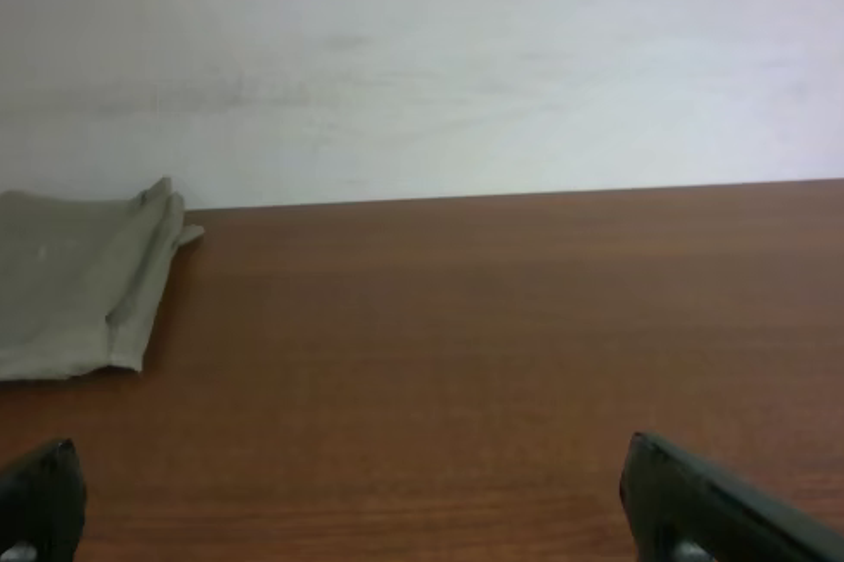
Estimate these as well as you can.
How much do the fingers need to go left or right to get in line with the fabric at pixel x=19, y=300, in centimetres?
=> From here, 26.9cm left.
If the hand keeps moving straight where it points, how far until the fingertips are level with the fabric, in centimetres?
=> Close to 31.5cm.
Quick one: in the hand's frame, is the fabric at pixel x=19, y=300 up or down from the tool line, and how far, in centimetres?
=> It's 14.5cm down.
